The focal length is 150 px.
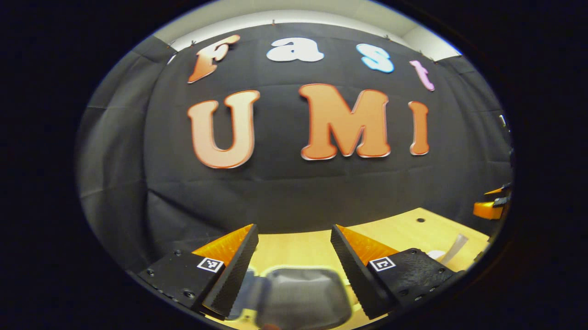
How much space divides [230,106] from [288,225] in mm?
596

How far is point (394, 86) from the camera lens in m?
0.443

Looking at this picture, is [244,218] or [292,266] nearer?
[292,266]

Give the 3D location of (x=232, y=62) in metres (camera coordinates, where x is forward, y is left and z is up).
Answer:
(0.401, 0.240, 0.475)

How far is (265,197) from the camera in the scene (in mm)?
554

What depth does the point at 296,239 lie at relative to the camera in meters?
0.576

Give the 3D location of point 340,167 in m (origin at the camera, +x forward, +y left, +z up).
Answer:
(0.539, -0.179, 0.003)

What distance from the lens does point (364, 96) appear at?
457 millimetres

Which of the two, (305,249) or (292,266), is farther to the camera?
(305,249)

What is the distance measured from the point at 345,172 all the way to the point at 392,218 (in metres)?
0.486

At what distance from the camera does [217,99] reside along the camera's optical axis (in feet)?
1.413

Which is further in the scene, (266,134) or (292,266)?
(266,134)

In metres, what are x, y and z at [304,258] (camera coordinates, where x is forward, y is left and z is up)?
(0.449, -0.043, -0.383)

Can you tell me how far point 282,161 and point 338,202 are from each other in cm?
31.2

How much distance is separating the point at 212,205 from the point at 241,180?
0.658ft

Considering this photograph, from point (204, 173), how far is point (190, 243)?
379mm

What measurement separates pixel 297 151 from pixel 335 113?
206mm

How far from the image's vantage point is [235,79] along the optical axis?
419mm

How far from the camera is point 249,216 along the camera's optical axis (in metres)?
0.576

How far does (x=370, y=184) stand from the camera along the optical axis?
1.827ft

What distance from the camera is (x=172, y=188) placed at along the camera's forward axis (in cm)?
47.1
